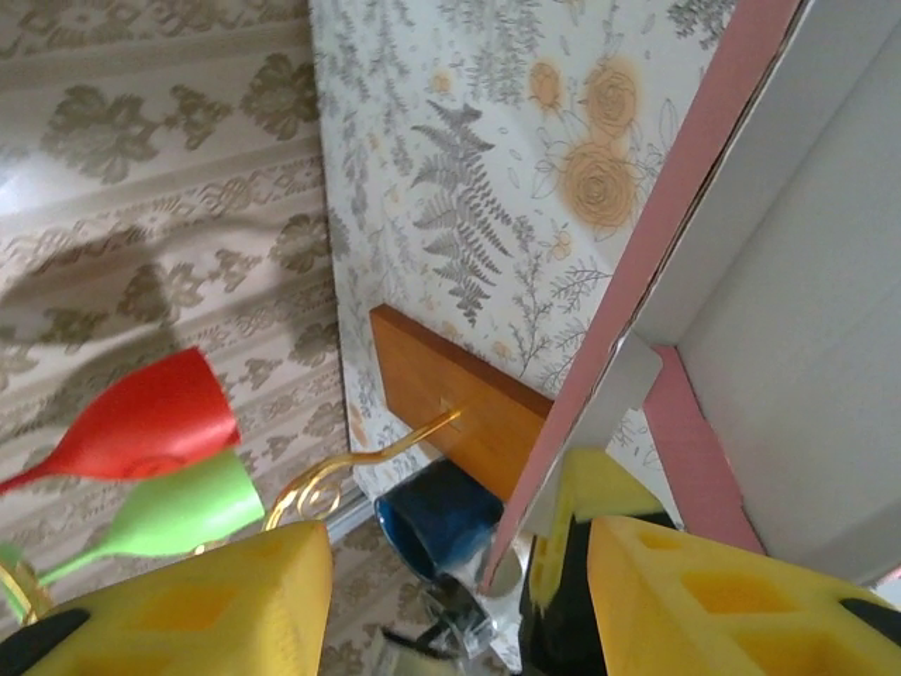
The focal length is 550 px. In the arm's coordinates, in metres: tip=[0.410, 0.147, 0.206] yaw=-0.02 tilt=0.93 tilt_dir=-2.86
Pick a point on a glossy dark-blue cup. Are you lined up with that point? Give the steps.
Glossy dark-blue cup: at (439, 517)
Spot straight below the gripper: (897, 215)
Offset right in the image ≈ -0.178 m
Offset up in the image ≈ -0.320 m
Image right, in the arm's axes = (cos(yaw), sin(yaw)) = (cos(-0.02), sin(-0.02)) = (1.000, -0.020)
Image up, in the arm's axes = (-sin(yaw), cos(yaw)) = (0.020, 1.000)
Move = offset right × image right + offset up × image up = -0.178 × (1.000, -0.020) + (-0.320) × (0.020, 1.000) = (-0.184, -0.316) m
Target = tip + move = (0.410, 0.147) + (-0.184, -0.316) = (0.226, -0.169) m
Distance to move = √((-0.184)² + (-0.316)²) = 0.366 m
Lined up (within 0.02 m)? 0.366 ≥ 0.02, so no
